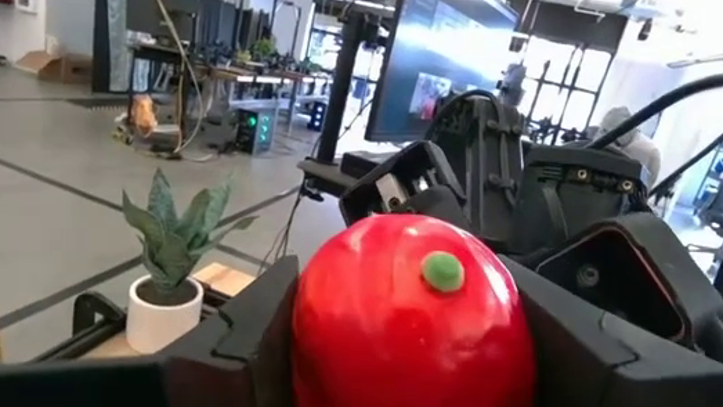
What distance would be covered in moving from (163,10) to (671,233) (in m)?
4.925

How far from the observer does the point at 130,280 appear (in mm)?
2258

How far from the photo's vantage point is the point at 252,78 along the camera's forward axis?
5165 millimetres

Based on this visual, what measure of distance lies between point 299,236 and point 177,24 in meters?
2.743

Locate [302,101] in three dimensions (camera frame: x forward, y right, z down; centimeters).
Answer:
(595.9, -80.0, -136.3)

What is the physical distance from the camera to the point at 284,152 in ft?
17.598

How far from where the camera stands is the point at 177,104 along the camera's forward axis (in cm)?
473.7

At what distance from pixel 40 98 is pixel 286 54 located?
114.73 inches

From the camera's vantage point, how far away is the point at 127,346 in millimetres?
596

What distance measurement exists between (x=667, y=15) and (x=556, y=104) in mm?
1422

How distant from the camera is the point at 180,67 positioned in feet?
15.046

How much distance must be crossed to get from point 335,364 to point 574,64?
19.215 feet

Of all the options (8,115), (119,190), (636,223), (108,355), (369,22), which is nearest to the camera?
(636,223)

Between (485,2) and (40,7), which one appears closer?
(485,2)

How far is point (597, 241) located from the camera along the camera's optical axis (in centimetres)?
17.3

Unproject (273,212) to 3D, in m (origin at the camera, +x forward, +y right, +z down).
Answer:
(3.599, -0.714, 0.070)

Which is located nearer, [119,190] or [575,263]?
[575,263]

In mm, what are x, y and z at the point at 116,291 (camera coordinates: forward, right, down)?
(2142, -1185, 424)

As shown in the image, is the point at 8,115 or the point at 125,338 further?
the point at 8,115

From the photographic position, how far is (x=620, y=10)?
494.0cm

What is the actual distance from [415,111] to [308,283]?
1045 millimetres

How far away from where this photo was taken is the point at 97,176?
11.194 ft

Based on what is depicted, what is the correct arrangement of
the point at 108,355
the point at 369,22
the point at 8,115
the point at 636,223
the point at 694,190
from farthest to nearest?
the point at 694,190 → the point at 8,115 → the point at 369,22 → the point at 108,355 → the point at 636,223
